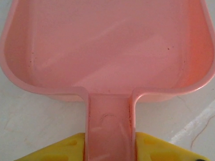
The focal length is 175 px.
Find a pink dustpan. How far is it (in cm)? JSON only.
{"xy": [107, 38], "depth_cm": 14.5}
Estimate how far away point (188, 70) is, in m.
0.134
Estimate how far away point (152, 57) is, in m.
0.141
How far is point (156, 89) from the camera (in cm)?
9.4
